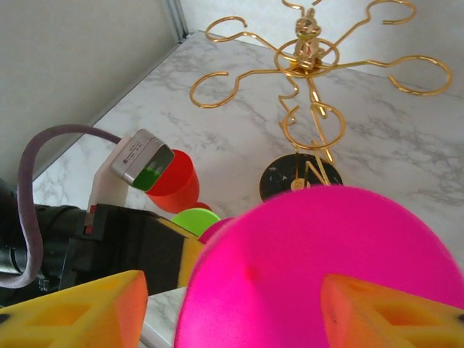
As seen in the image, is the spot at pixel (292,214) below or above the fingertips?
above
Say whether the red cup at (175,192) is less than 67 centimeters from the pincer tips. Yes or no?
yes
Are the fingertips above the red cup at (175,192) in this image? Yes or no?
no
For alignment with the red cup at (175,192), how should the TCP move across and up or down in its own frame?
8.0 centimeters to the left; 10.9 centimeters down
